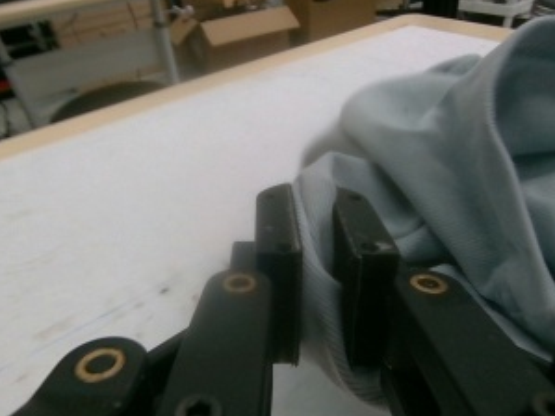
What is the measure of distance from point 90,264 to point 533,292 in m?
0.193

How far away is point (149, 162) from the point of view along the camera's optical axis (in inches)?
11.28

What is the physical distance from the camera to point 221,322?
65 mm

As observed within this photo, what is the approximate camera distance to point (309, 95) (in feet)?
1.169

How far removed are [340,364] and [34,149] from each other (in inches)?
12.73

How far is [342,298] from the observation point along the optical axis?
0.283 ft

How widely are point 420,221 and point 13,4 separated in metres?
1.381

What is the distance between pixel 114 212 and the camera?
241 mm

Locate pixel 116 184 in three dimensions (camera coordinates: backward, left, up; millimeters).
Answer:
(-266, 108, 15)

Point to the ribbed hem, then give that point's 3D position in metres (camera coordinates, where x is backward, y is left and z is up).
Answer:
(318, 262), at (-0.091, -0.009, -0.012)

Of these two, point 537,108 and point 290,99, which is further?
point 290,99

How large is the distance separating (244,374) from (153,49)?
1.818 meters

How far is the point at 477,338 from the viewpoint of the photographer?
6.2 centimetres

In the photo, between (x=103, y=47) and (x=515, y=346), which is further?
(x=103, y=47)

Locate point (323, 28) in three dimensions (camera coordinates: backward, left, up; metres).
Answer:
(-2.380, -0.272, 1.057)

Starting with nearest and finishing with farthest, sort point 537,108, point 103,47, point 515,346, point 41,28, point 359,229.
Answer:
1. point 515,346
2. point 359,229
3. point 537,108
4. point 103,47
5. point 41,28

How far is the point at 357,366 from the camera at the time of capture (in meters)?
0.084

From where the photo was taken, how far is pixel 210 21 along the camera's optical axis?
213.9cm
